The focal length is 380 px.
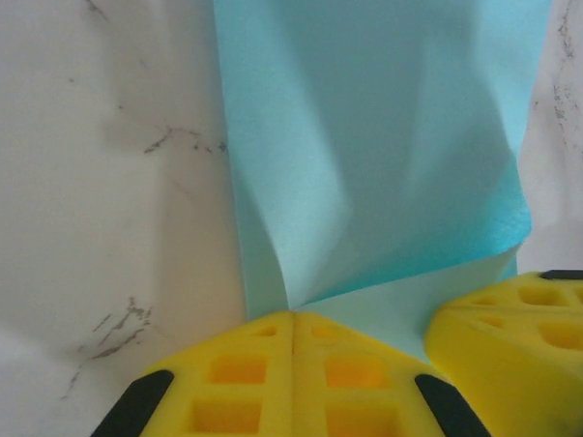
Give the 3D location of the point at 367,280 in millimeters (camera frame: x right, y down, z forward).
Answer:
(20, 17, 101)

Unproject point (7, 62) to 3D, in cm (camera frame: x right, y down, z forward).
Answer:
(-4.2, -2.3, 5.5)

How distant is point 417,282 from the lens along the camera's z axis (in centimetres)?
11.0

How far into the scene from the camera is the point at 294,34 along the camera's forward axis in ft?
0.246

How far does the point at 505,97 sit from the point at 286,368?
10.0 centimetres

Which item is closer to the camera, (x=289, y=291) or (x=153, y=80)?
(x=153, y=80)

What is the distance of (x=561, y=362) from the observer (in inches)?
2.96

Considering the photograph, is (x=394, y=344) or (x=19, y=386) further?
(x=394, y=344)

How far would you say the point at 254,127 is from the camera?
7.6cm

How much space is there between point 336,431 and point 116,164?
0.057m

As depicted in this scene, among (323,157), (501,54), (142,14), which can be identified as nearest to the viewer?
(142,14)

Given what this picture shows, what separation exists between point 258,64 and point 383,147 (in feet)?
0.122

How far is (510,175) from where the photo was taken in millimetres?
121

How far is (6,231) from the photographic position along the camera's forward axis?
0.196 ft

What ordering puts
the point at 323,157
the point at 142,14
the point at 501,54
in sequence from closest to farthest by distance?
the point at 142,14, the point at 323,157, the point at 501,54

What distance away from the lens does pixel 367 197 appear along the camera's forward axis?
94mm

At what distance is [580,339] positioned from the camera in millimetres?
84

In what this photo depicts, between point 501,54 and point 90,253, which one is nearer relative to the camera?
point 90,253

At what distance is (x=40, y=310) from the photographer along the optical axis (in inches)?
2.56

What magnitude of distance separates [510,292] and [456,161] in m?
0.039

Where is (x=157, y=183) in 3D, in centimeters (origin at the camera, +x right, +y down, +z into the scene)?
(-2.5, -0.6, 6.9)

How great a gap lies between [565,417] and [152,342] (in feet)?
0.271
